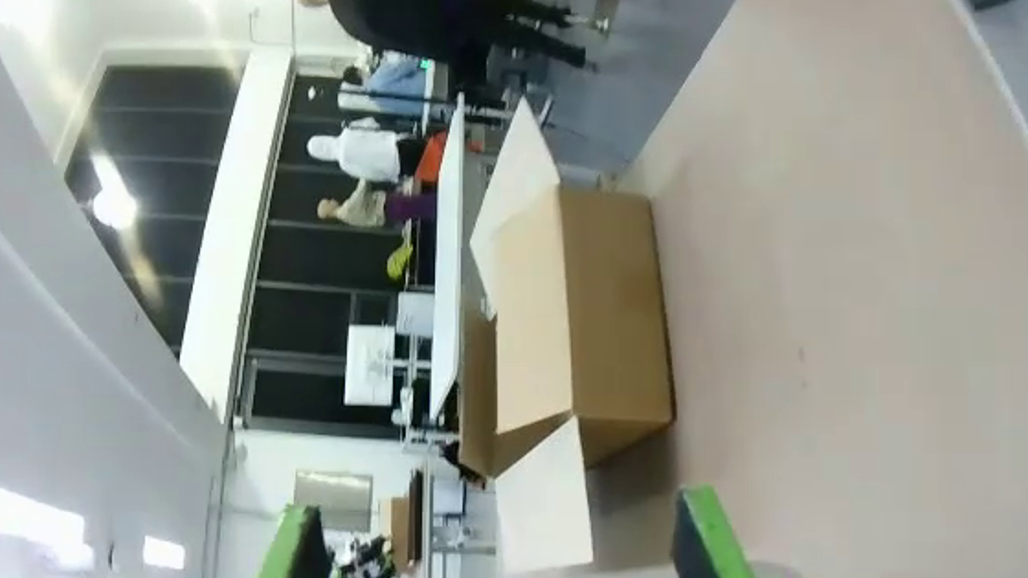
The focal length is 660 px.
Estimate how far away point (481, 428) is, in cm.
88.0
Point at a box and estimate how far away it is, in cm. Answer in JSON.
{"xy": [571, 371], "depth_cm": 58.5}
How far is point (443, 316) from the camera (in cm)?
239.9
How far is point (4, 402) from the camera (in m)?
2.189
